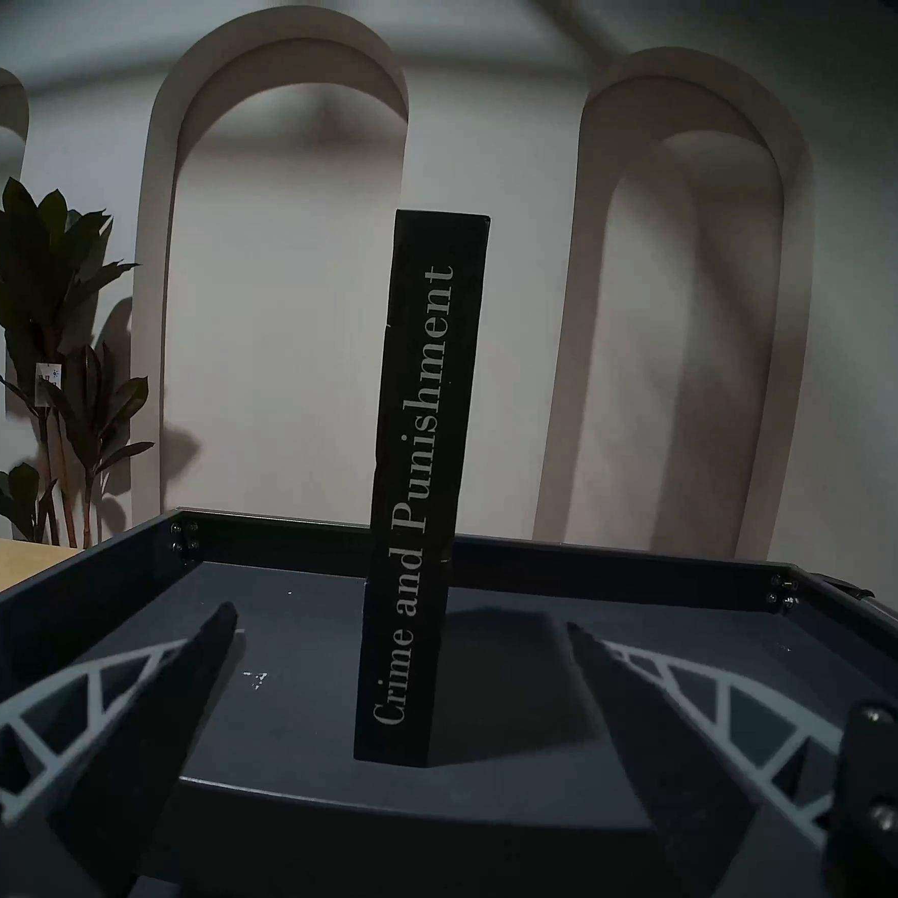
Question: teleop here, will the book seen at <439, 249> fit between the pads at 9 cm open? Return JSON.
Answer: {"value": true}

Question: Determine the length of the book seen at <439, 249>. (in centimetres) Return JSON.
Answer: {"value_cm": 26.6}

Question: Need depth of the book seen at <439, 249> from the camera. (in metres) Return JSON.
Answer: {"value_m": 0.200}

